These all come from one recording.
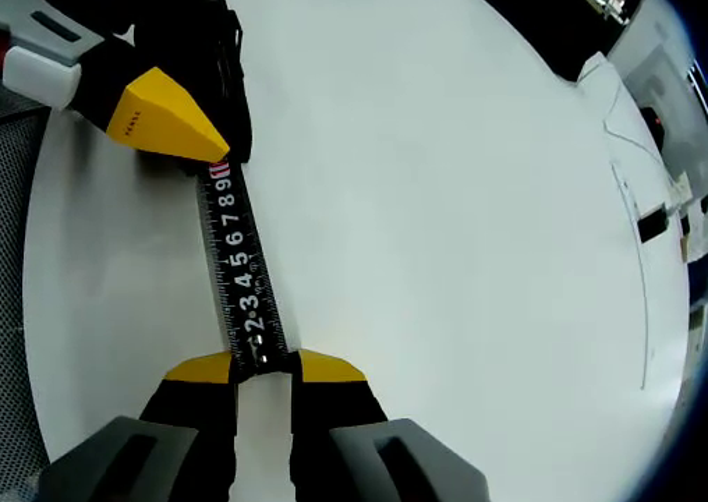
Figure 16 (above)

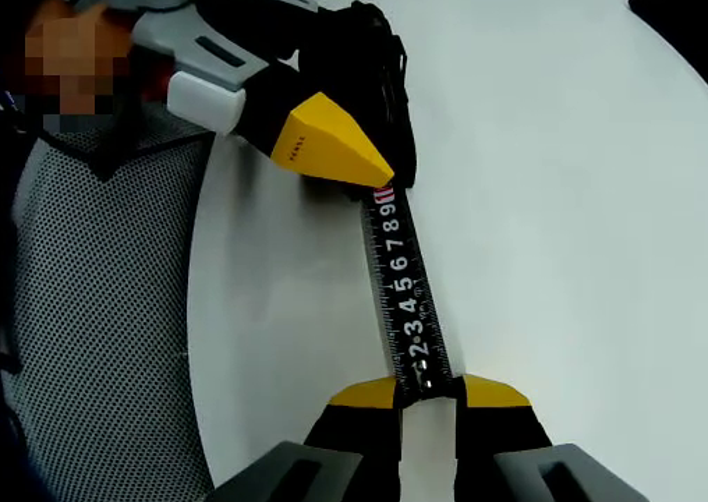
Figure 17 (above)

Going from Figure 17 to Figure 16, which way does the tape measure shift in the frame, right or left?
left
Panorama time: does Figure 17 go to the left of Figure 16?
yes
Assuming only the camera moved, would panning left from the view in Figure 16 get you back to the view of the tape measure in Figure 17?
yes
